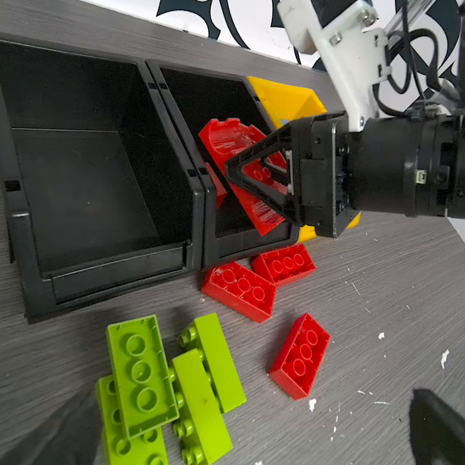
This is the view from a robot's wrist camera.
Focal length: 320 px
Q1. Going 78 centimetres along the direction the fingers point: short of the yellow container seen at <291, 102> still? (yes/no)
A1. no

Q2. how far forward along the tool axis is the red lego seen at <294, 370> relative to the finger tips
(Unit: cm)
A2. 12.9 centimetres

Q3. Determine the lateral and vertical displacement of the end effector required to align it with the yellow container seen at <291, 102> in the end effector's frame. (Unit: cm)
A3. right by 6.3 centimetres / up by 3.5 centimetres

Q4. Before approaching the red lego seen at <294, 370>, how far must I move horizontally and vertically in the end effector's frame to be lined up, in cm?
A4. right by 4.0 centimetres / down by 13.4 centimetres

